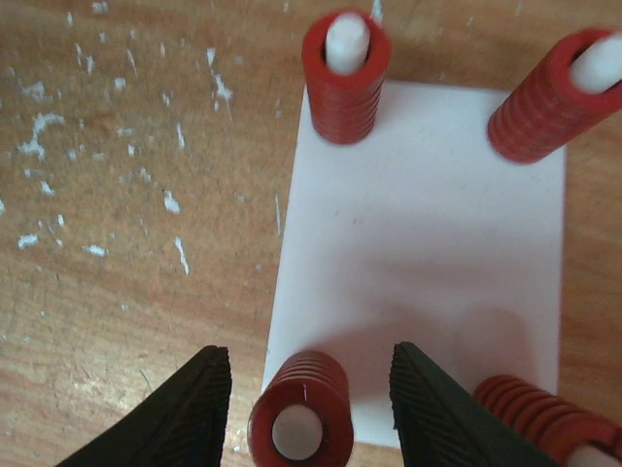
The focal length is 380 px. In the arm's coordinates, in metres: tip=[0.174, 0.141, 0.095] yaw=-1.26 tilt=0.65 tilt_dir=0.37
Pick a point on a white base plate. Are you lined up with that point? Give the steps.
White base plate: pixel (419, 243)
Spot straight below the gripper: (320, 337)
Gap right in the picture ≈ 0.043 m
Gap up in the picture ≈ 0.039 m
Picture right, in the arm's axes = (cos(yaw), sin(yaw)) = (cos(-1.26), sin(-1.26)) = (0.306, -0.952)
Picture up, in the arm's axes = (-sin(yaw), cos(yaw)) = (0.952, 0.306)
Move = gap right * picture right + gap up * picture up = 0.043 * (0.306, -0.952) + 0.039 * (0.952, 0.306) = (0.050, -0.029) m
Goal = tip + move = (0.174, 0.141) + (0.050, -0.029) = (0.224, 0.112) m
Distance to move = sqrt(0.050^2 + (-0.029)^2) = 0.058 m
Lined up (within 0.02 m)? 0.058 >= 0.02, so no
